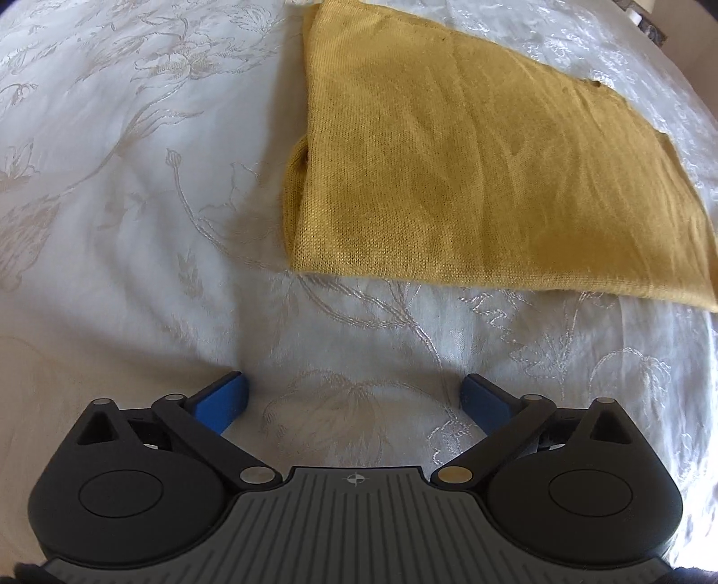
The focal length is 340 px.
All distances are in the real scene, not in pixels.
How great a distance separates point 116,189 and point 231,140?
0.063m

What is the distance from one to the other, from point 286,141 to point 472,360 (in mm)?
132

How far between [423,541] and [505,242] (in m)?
0.133

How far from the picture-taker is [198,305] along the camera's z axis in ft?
0.379

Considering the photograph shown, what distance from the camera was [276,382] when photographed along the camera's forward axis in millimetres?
121

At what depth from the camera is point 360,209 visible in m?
0.136

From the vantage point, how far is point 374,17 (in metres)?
0.189

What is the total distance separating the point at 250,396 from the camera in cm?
12.1

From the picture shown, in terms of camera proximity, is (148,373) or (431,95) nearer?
(148,373)

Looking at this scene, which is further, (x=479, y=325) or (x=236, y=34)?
(x=236, y=34)

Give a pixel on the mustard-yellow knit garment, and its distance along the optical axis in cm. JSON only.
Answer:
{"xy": [485, 179], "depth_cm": 15.2}

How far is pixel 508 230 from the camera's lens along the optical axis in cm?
14.5

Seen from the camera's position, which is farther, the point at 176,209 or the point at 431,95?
the point at 431,95

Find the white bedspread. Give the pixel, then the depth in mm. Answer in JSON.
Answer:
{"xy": [134, 202], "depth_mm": 125}

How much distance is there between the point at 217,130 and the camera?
144 mm

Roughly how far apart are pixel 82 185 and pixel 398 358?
179 mm

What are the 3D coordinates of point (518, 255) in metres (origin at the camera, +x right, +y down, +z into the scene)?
(0.077, -0.021, 0.142)

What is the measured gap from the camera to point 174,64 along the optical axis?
0.494 ft

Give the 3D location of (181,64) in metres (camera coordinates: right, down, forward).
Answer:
(-0.111, -0.150, 0.152)
